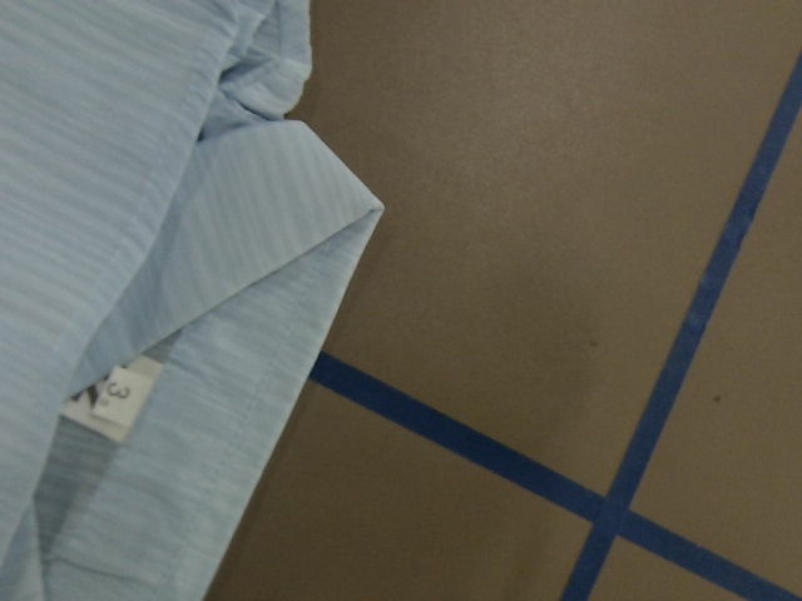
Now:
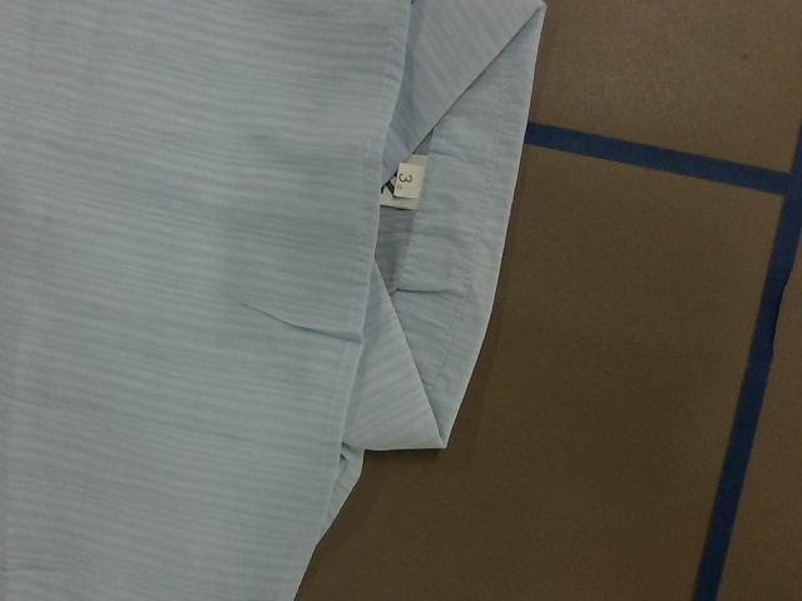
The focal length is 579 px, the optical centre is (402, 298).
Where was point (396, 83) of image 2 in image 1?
[140, 251]
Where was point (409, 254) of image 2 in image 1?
[89, 510]
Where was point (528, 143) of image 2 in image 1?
[313, 380]
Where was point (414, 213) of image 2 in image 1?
[116, 448]
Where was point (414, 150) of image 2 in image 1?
[144, 351]
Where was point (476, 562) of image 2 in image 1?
out of view
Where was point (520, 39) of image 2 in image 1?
[339, 241]
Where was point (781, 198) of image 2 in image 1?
[589, 525]
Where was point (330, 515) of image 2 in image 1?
out of view
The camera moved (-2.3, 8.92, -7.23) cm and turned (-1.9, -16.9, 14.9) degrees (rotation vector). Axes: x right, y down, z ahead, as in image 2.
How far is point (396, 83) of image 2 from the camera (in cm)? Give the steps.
Match in image 1: (140, 251)
Lens distortion: small
Without the rotation = (140, 251) rotated by (1.9, 16.9, -14.9) degrees = (319, 279)
Shift in y = 279 - 83 = 196 px
Pixels from centre = 279 - 298 = -19 px
Depth = (focal length * move down - pixels from centre * move ahead) / shift = (579 * 8.92 - (-19) * (-7.23)) / 196 = (5164.68 - 137.37) / 196 = 5027.31 / 196 = 25.6 cm
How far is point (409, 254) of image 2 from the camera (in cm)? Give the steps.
Match in image 1: (89, 510)
Lens distortion: small
Without the rotation = (89, 510) rotated by (1.9, 16.9, -14.9) degrees = (339, 516)
Shift in y = 516 - 254 = 262 px
Pixels from centre = 516 - 298 = 218 px
Depth = (focal length * move down - pixels from centre * move ahead) / shift = (579 * 8.92 - 218 * (-7.23)) / 262 = (5164.68 - (-1576.14)) / 262 = 6740.82 / 262 = 25.7 cm
